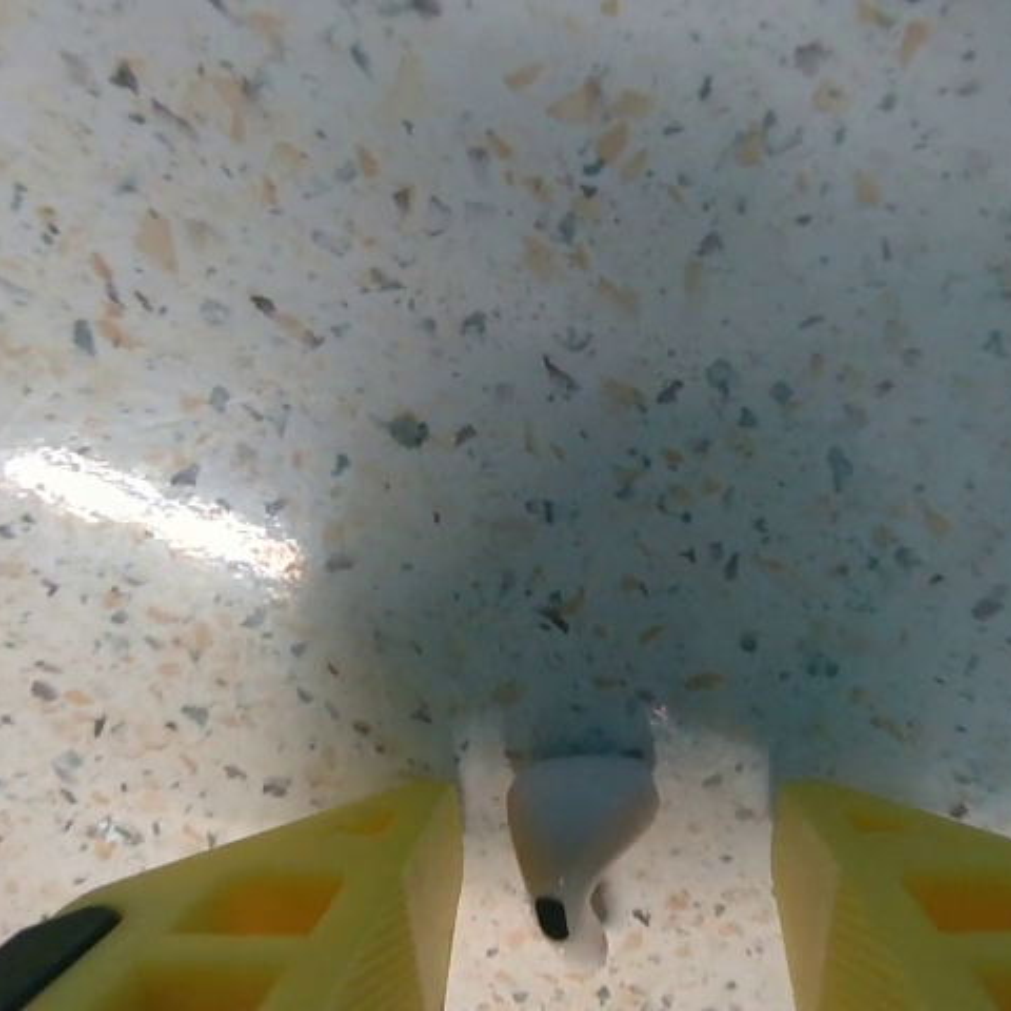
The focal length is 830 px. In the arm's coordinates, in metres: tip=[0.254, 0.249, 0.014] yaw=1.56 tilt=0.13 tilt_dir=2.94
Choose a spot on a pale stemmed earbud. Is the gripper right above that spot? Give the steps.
Pale stemmed earbud: pixel (576, 818)
Going straight down, the gripper lands at: (615, 820)
Error right in the image ~ -0.005 m
Error up in the image ~ 0.005 m
Image right, in the arm's axes = (cos(yaw), sin(yaw)) = (cos(1.56), sin(1.56)) = (0.011, 1.000)
Image up, in the arm's axes = (-sin(yaw), cos(yaw)) = (-1.000, 0.011)
Move = error right * image right + error up * image up = -0.005 * (0.011, 1.000) + 0.005 * (-1.000, 0.011) = (-0.005, -0.005) m
Goal = tip + move = (0.254, 0.249) + (-0.005, -0.005) = (0.249, 0.244) m
Distance to move = sqrt((-0.005)**2 + (-0.005)**2) = 0.007 m
Lined up (within 0.02 m)? 0.007 < 0.02, so yes
